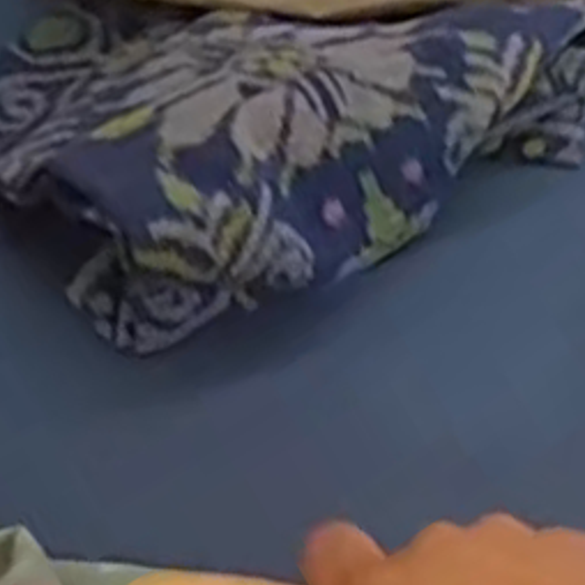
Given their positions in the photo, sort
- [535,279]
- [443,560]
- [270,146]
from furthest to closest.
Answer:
[535,279] → [270,146] → [443,560]

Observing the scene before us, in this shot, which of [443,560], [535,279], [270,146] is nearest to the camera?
[443,560]

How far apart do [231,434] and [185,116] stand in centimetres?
17.5

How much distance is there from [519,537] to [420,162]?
0.26 metres

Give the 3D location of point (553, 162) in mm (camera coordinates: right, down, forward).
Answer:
(123, -61, 629)

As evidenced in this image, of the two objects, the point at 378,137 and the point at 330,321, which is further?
the point at 330,321

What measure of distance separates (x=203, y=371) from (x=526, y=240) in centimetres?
16.9

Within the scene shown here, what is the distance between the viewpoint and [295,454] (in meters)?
0.65

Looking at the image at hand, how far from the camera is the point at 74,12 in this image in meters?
0.73

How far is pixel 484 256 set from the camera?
0.63 metres

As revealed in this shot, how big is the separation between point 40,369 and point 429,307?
7.54 inches

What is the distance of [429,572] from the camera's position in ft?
1.09

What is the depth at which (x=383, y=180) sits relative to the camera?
572 millimetres

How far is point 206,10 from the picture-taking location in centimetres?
69.1

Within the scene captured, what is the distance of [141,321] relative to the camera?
0.57 m

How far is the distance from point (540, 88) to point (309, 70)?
11.3cm

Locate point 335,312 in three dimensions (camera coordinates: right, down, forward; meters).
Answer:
(0.021, 0.010, 0.650)

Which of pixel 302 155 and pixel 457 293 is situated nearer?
pixel 302 155

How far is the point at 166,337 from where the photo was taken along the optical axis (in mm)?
568

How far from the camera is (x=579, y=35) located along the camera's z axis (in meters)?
0.63

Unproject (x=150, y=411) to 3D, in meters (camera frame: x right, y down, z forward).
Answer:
(-0.069, 0.058, 0.661)

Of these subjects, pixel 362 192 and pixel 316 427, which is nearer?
pixel 362 192
